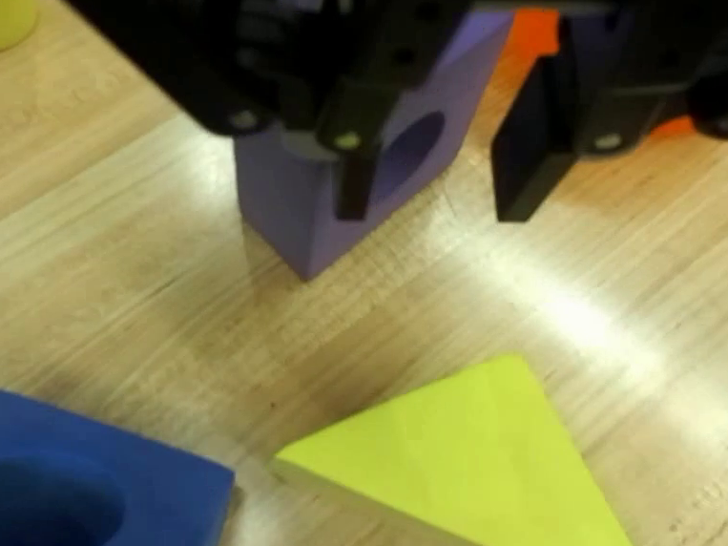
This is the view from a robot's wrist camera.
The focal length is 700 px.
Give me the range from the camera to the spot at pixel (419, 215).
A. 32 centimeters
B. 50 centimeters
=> A. 32 centimeters
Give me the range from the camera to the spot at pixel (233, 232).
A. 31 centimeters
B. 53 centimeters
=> A. 31 centimeters
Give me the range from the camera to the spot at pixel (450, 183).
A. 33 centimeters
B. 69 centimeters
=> A. 33 centimeters
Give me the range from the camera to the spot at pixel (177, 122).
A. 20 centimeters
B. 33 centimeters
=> B. 33 centimeters
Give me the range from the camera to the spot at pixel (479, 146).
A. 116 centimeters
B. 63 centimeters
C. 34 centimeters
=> C. 34 centimeters
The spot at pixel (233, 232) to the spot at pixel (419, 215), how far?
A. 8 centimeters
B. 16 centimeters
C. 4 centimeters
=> A. 8 centimeters
